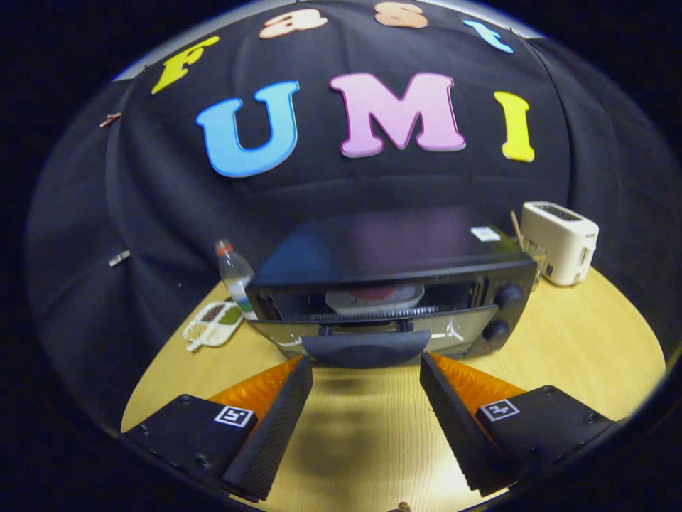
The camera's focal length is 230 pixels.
> Tell me how far into the scene pixel x=294, y=196 sits, measured from the camera. (in centimeters)
Roughly 68 cm from the viewpoint.
> Tell me how far into the scene pixel x=224, y=122 sits, measured from the camera. (in centimeters)
Roughly 56 cm from the viewpoint.
> Tell me how far into the scene pixel x=234, y=390 sits, measured from the camera. (in centimeters)
Roughly 9 cm from the viewpoint.
